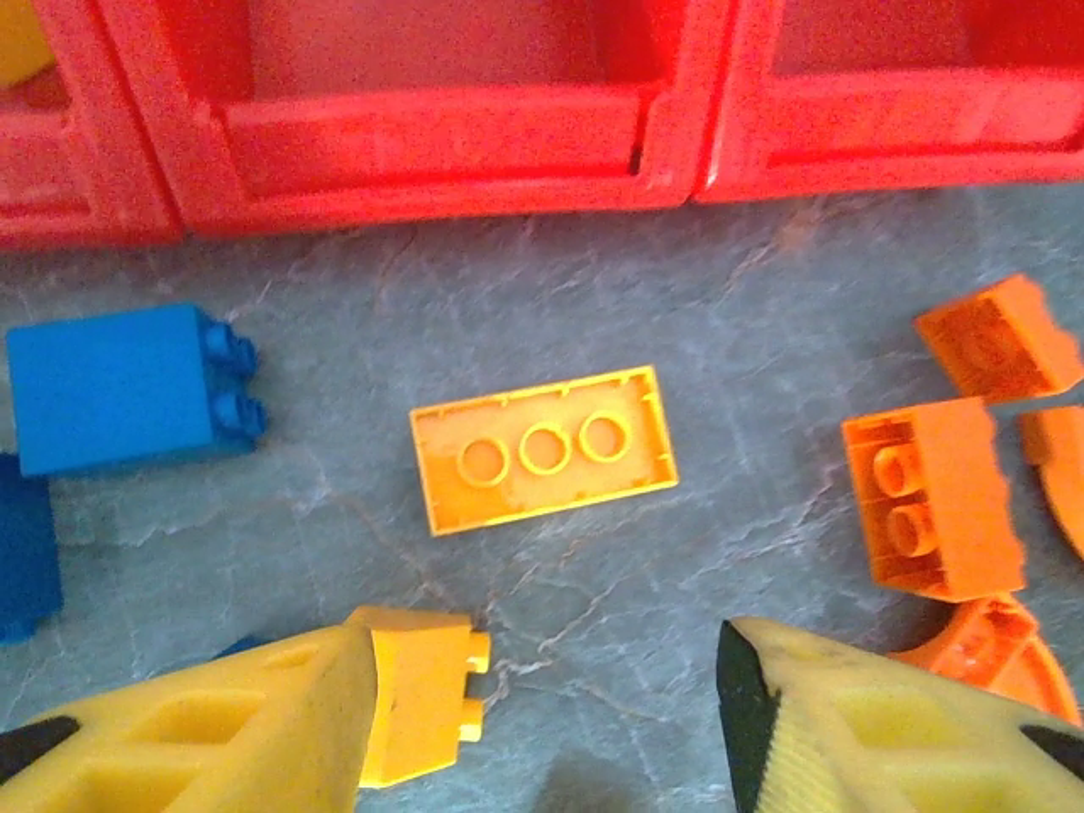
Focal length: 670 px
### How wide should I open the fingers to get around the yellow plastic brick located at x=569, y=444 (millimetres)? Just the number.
32

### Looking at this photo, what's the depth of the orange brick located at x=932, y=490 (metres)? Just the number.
0.160

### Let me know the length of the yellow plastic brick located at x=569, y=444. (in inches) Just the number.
2.5

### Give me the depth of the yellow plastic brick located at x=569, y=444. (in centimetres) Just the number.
17.0

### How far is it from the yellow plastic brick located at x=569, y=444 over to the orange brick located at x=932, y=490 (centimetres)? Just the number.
8.9

